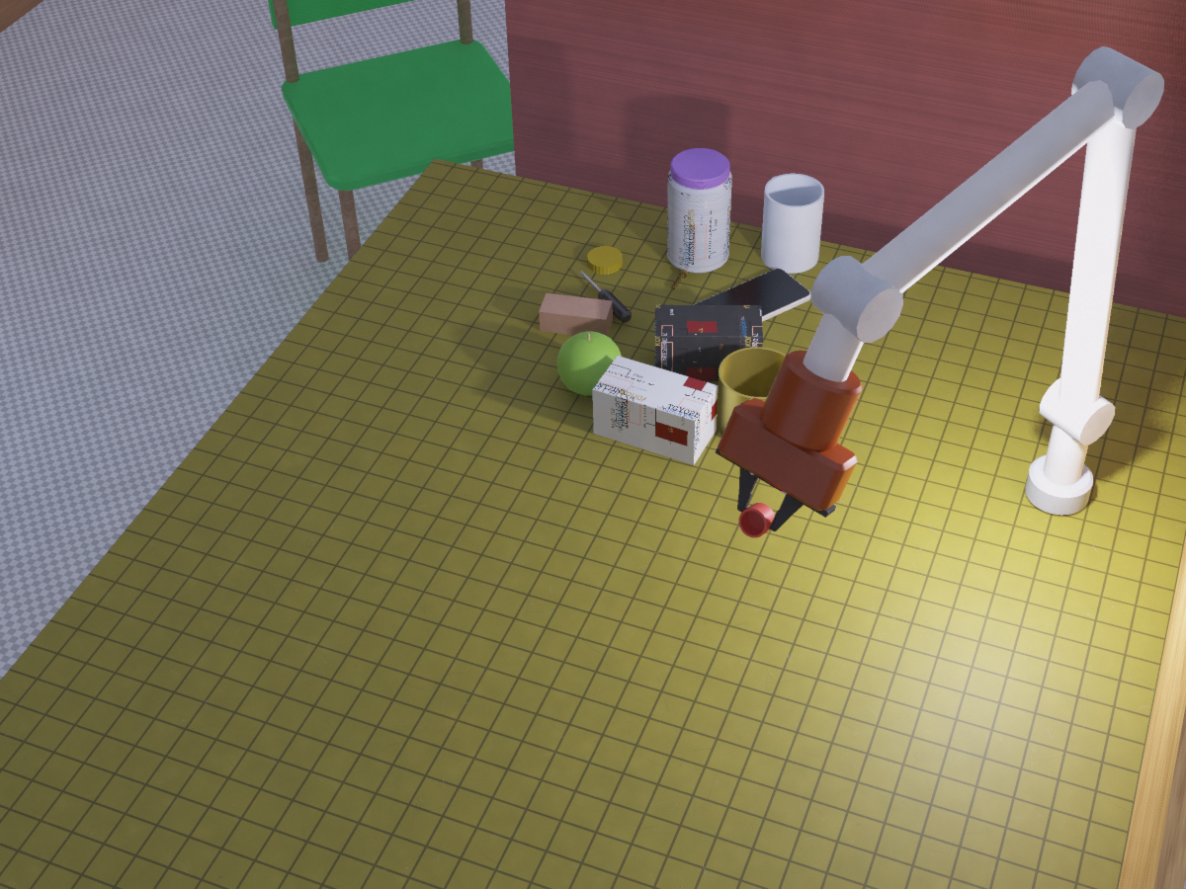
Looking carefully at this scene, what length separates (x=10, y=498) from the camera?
316.9 centimetres

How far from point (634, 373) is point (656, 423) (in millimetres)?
70

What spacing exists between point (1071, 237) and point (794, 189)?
49.7 cm

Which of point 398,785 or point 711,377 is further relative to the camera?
point 711,377

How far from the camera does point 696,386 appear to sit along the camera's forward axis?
1.887 meters

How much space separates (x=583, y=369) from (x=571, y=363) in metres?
0.017

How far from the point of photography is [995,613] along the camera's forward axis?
1.722 metres

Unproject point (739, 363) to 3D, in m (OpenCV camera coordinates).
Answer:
(0.173, -0.096, 1.932)

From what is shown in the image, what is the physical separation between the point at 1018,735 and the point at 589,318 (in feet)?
2.467

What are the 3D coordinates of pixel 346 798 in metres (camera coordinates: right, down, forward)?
(-0.236, 0.339, 1.571)

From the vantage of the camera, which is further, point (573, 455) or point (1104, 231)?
point (573, 455)

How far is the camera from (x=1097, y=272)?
158.5 centimetres

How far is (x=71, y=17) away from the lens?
4546 millimetres

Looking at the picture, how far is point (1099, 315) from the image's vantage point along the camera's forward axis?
162.9cm

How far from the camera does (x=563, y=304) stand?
81.34 inches

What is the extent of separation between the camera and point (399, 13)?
14.839 feet
